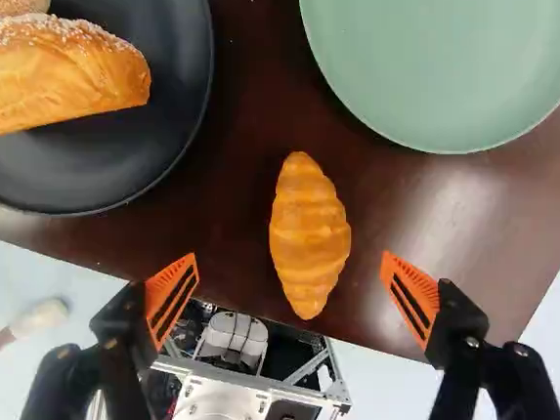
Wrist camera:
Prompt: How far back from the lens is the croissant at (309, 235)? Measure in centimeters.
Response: 17 cm

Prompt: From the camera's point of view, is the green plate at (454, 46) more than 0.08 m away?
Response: yes

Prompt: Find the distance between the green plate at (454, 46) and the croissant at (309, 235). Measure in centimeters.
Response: 20 cm

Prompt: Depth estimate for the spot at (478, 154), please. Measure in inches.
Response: 8 in

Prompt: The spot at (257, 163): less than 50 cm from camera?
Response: yes

